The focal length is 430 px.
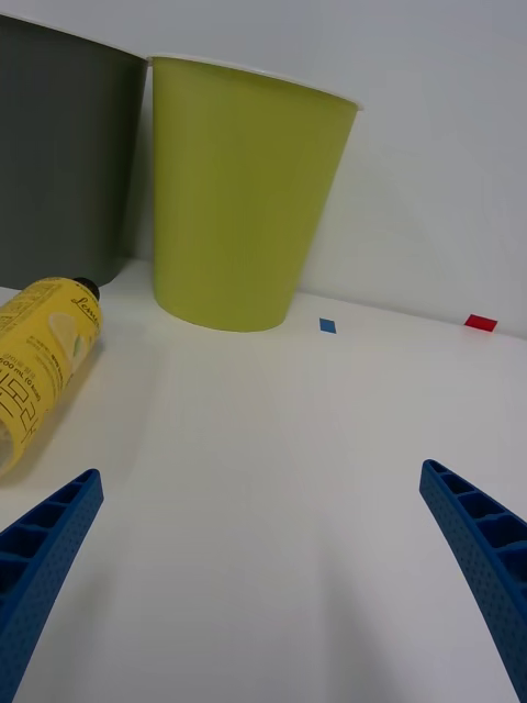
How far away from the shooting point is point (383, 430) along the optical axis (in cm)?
34.5

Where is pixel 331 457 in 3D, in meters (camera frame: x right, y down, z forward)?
(0.048, 0.074, 0.303)

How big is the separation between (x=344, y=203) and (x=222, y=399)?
34.1cm

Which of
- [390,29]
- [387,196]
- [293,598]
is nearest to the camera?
[293,598]

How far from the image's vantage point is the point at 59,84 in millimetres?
350

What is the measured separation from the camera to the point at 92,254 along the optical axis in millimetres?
457

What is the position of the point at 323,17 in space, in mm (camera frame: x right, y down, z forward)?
(66, -361, 459)

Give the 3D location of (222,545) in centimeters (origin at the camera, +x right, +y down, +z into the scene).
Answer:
(-2.1, 10.0, 22.2)

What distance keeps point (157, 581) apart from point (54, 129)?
368 millimetres

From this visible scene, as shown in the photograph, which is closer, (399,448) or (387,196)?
(399,448)

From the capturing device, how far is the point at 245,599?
0.653ft

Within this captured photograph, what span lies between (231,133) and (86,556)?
0.316m

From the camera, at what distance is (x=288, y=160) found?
0.365 meters

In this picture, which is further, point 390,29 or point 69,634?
point 390,29

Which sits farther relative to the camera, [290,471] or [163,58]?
[163,58]

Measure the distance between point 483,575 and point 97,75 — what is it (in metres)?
0.432

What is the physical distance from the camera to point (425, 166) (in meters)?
0.528

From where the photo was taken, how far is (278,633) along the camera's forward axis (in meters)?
0.188

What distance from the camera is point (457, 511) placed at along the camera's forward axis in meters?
0.111

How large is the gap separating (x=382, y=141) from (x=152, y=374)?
395 millimetres

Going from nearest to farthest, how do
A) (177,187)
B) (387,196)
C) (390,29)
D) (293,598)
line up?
(293,598), (177,187), (390,29), (387,196)

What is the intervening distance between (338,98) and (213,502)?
0.324 m

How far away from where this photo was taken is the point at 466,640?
0.202m
